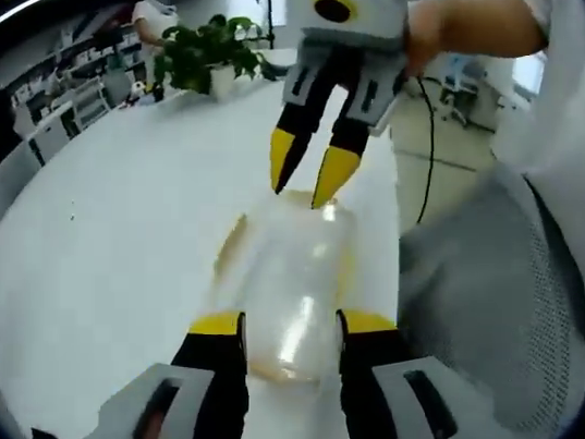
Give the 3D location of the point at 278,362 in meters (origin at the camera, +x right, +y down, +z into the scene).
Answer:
(-0.014, 0.143, 0.198)

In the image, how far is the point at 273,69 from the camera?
2.506ft

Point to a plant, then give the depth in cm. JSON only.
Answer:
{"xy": [202, 51], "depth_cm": 48.7}

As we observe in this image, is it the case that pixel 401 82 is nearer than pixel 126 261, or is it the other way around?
pixel 401 82

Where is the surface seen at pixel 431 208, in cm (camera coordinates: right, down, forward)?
(98.6, -6.3, 141.9)

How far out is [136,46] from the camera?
3099 mm

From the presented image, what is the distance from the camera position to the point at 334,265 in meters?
0.273

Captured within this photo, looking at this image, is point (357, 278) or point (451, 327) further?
point (357, 278)

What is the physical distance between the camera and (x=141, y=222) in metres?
0.314

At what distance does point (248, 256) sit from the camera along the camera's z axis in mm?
280

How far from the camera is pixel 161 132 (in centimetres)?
52.0

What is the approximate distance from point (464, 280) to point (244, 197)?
1.037 feet

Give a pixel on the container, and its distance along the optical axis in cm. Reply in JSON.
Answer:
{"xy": [290, 280], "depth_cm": 25.9}

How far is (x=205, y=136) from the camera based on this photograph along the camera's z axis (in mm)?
482

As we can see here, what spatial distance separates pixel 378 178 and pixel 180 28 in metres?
0.741

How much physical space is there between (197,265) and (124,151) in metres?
0.440

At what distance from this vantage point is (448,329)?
0.571 ft

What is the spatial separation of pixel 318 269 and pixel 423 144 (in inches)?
90.09

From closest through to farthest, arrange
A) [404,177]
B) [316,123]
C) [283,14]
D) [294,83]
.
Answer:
[294,83] < [316,123] < [404,177] < [283,14]
